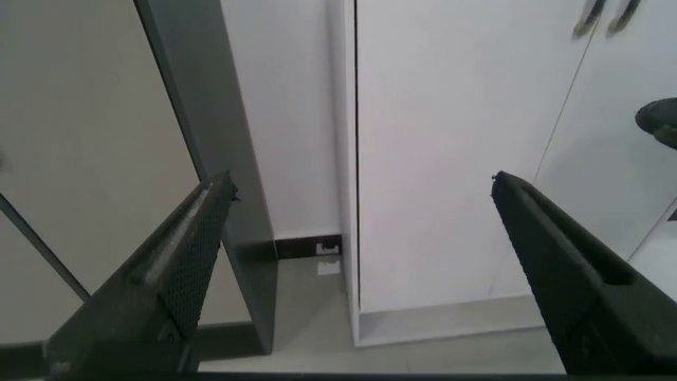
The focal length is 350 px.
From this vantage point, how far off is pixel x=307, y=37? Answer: Around 21.5 inches.
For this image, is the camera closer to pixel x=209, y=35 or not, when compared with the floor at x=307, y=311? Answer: Yes.
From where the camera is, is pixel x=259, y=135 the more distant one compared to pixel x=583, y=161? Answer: Yes.
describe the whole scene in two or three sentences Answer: two dark gripper fingers reach in from the left and right, with a pale, shiny floor between them. behind them are white cabinet doors with handles at the top right, and a grey-framed panel stands on the left. part of a dark rounded object pokes in at the right edge.
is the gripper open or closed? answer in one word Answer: open
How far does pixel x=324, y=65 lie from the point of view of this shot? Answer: Around 22.6 inches.
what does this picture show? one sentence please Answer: it's a view between two dark gripper fingers towards white cabinet doors, a grey-framed panel and a pale floor.
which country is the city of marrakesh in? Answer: marrakesh is in morocco.
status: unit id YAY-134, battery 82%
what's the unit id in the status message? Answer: YAY-134
